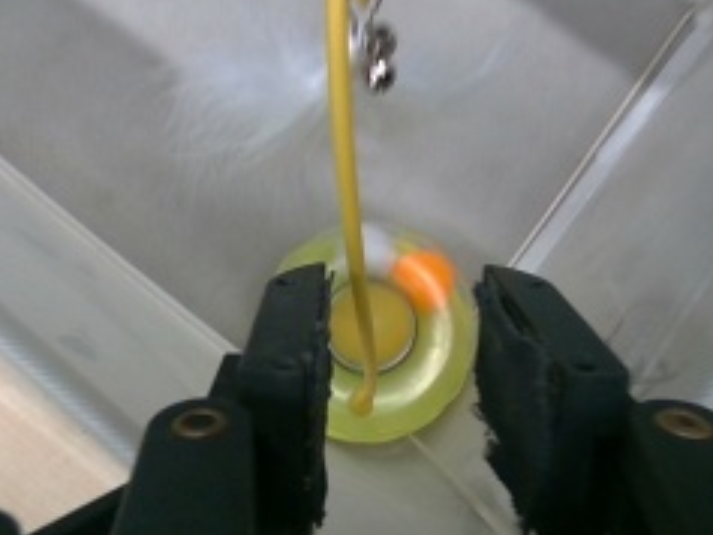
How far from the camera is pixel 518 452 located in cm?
9.1

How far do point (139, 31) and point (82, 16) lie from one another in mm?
30

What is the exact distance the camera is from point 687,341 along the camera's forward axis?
0.133 m

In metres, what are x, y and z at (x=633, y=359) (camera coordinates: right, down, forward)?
(0.064, 0.021, 0.151)

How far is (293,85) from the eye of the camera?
317 millimetres

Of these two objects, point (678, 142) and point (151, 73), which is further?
point (151, 73)

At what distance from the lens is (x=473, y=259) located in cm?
31.0

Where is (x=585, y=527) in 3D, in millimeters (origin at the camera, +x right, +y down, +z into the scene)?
(29, 34, 84)

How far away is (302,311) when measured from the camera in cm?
9.5

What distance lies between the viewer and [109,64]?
12.52 inches

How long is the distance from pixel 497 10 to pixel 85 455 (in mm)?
291

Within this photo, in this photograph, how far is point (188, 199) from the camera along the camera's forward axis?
1.026 feet

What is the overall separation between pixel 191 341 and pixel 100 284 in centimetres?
5.4

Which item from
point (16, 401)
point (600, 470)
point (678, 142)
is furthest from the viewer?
point (16, 401)

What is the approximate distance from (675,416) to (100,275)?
0.809ft

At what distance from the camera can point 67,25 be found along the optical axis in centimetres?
32.0

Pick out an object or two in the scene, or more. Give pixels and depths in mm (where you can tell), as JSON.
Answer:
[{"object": "thin yellow cord", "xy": [344, 112]}, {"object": "small metal clasp", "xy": [374, 55], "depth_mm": 314}, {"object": "yellow-green disc", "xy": [437, 371], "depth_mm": 264}]

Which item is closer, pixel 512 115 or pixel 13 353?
pixel 13 353
